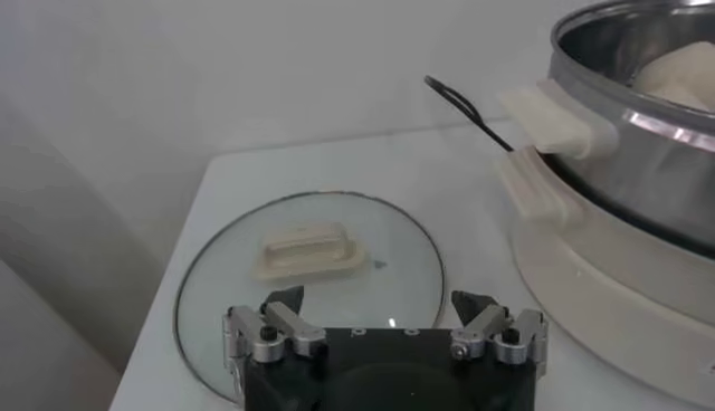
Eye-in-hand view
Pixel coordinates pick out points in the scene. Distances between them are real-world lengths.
d(the spot at column 326, row 72, the spot at column 355, row 317)	36.2 centimeters.
depth of the spot at column 354, row 34	51.3 centimeters.
the spot at column 277, row 94 distance from lens	55.5 centimeters.
measured depth of the spot at column 553, row 38	28.0 centimeters.
the spot at column 355, row 317 or the spot at column 56, row 226 nearer camera	The spot at column 355, row 317.
direct distance the spot at column 26, row 182–the spot at column 56, row 226	9.2 centimeters.
